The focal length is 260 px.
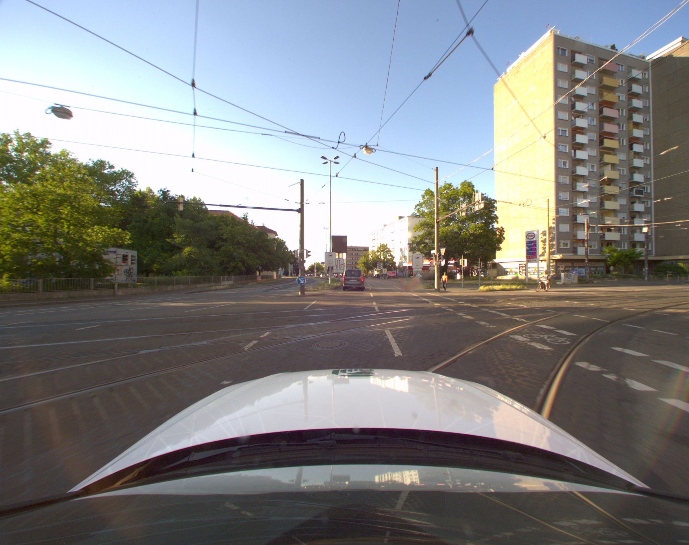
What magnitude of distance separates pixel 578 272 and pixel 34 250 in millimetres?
57979

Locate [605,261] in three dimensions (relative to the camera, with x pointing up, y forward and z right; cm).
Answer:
(160, 4657, 4631)

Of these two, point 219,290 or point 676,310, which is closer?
point 676,310

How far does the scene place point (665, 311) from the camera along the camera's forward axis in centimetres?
1034

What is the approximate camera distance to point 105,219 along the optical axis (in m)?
19.0

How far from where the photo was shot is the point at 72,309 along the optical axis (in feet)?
40.3

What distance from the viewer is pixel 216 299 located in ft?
56.6

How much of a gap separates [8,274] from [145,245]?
87.9 ft

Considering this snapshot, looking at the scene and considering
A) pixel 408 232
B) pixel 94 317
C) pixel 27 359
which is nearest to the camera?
pixel 27 359

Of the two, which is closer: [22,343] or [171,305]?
[22,343]

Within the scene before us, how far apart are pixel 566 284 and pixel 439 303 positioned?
29.3 metres

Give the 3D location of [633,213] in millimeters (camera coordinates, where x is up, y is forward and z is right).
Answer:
(10813, 49033, 54131)

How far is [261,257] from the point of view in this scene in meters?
48.6

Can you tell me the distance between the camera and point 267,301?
14695 millimetres

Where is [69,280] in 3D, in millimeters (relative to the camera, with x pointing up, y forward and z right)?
(-665, 18489, -20060)

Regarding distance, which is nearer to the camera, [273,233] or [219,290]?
[219,290]

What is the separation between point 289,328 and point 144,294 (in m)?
21.8

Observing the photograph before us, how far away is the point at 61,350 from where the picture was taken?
5.34m

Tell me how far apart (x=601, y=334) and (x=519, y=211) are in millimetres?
53395

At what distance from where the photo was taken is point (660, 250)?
49359 millimetres

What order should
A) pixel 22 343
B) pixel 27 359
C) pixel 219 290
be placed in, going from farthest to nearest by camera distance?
pixel 219 290 → pixel 22 343 → pixel 27 359

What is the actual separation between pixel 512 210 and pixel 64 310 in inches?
2464

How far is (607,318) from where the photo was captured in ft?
28.3
